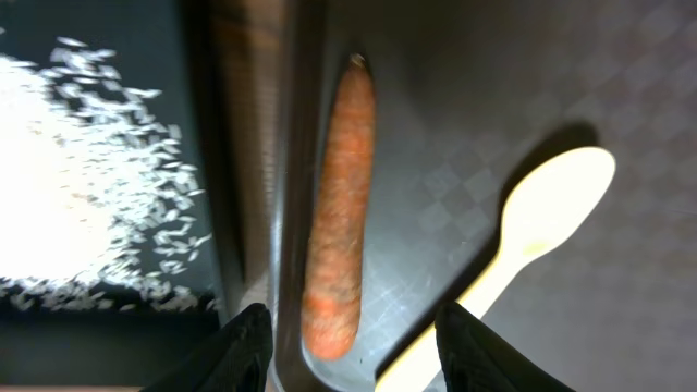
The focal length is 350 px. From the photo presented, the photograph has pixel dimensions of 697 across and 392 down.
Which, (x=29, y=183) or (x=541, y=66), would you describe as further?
(x=29, y=183)

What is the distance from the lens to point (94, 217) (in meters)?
0.166

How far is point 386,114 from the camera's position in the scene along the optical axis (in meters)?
0.148

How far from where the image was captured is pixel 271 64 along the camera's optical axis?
5.74 inches

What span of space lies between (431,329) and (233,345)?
0.121 meters

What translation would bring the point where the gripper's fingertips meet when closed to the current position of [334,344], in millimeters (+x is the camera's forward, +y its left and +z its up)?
(60, 6, -31)

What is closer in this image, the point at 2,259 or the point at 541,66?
the point at 541,66

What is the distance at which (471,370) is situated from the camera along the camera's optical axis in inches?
2.50

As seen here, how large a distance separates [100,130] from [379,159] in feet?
0.404

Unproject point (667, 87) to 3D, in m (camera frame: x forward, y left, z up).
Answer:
(0.141, -0.127, 0.044)

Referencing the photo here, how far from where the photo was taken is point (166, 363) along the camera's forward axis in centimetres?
16.2

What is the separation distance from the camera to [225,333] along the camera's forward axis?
0.076 m

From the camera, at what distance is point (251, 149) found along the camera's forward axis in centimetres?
15.6

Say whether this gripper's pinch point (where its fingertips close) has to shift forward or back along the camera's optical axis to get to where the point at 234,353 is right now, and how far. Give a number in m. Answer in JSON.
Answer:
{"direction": "back", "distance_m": 0.019}

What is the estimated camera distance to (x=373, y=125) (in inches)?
5.42

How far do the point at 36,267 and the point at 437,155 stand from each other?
20.4 centimetres

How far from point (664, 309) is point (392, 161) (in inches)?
6.02

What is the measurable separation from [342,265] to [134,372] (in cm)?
10.8

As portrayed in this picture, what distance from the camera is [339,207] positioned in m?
0.140

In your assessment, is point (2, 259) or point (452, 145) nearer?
point (452, 145)

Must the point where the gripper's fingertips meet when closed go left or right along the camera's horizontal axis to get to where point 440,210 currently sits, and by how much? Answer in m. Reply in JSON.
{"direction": "right", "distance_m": 0.041}

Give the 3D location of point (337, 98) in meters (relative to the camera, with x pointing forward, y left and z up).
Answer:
(0.136, 0.005, 0.038)

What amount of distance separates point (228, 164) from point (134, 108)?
4.6 centimetres

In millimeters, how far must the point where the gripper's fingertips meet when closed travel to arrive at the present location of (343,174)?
60

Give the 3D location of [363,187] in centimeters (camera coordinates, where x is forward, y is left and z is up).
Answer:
(14.2, -0.5, 0.4)
